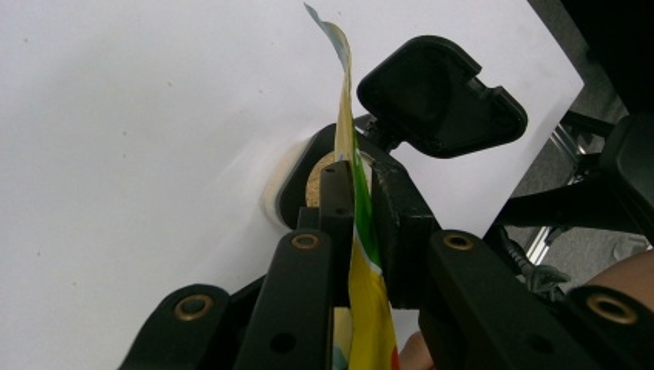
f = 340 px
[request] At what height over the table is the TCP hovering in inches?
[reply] about 6.7 in
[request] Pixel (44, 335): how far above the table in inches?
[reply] about 0.0 in
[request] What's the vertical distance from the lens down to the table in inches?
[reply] about 10.7 in
